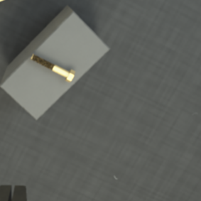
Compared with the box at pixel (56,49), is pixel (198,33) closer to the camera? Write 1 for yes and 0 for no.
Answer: 0
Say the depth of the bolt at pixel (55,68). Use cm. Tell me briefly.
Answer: The range from the camera to the bolt at pixel (55,68) is 28.9 centimetres.
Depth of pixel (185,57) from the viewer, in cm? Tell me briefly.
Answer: Pixel (185,57) sits 38.4 centimetres from the camera.
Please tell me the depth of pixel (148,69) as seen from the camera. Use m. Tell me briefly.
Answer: Pixel (148,69) has a depth from the camera of 0.383 metres.
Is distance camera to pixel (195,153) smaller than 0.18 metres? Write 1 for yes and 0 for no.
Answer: 0
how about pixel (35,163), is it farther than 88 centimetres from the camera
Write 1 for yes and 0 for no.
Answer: 0
